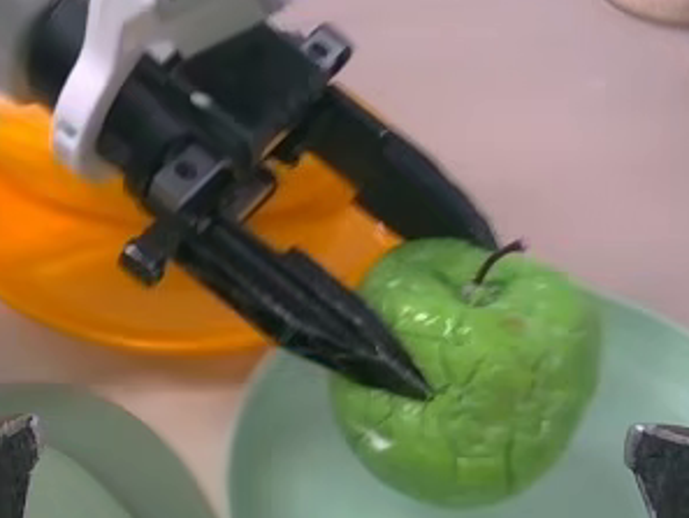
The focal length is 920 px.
When the spot at (562, 77) and the spot at (142, 275) are compared by camera distance, the farther is the spot at (562, 77).
Of the spot at (114, 382) and the spot at (93, 73), the more remote from the camera is the spot at (114, 382).
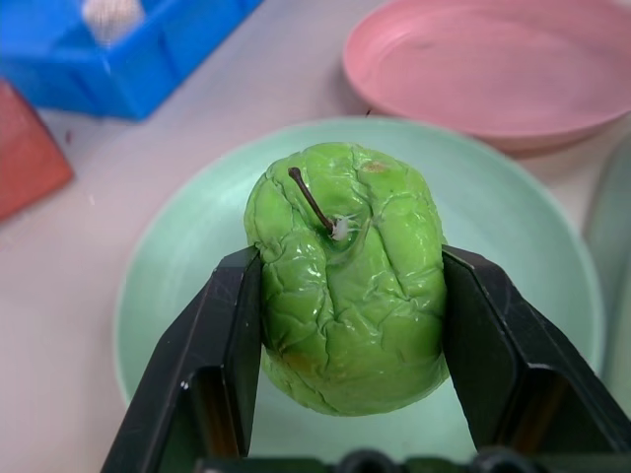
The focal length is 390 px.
When the spot at (512, 337) and the spot at (192, 281) are compared by camera distance, the farther is the spot at (192, 281).
Of the spot at (305, 202) and the spot at (189, 95), the more remote from the camera is the spot at (189, 95).
